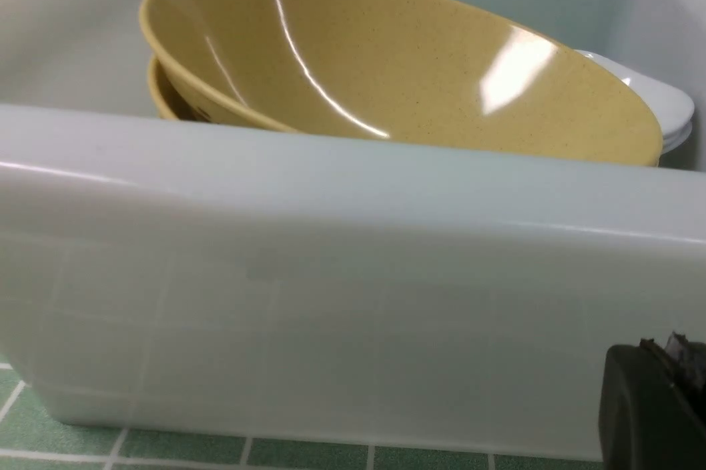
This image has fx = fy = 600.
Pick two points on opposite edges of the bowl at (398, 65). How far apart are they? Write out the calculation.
True size ≈ 21.7 cm
Edges: (148, 41), (626, 87)
Size in the image = √((626 - 148)² + (87 - 41)²) = 480 px
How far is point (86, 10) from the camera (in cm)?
26.7
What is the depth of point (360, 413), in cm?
21.5
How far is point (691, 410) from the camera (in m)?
0.09
